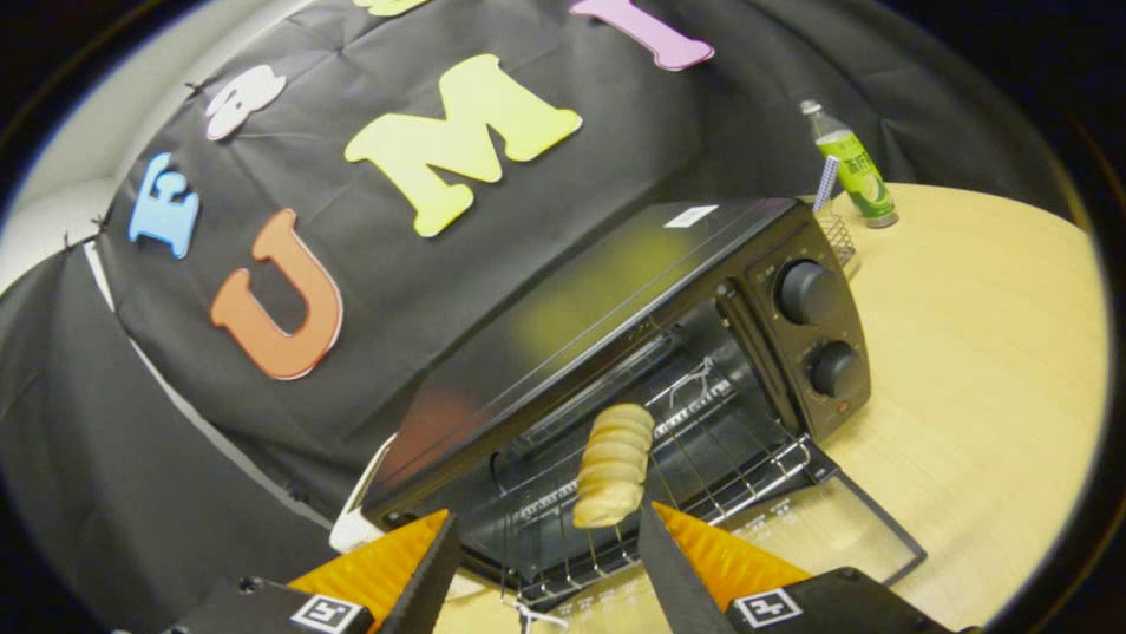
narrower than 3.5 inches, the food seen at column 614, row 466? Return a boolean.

true

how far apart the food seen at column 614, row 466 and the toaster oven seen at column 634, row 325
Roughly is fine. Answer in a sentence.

In the real scene, the food seen at column 614, row 466 and the toaster oven seen at column 634, row 325 are separated by 4 inches, point to point.

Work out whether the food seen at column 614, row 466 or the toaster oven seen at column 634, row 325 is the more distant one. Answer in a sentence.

Of the food seen at column 614, row 466 and the toaster oven seen at column 634, row 325, the one sitting further away is the food.

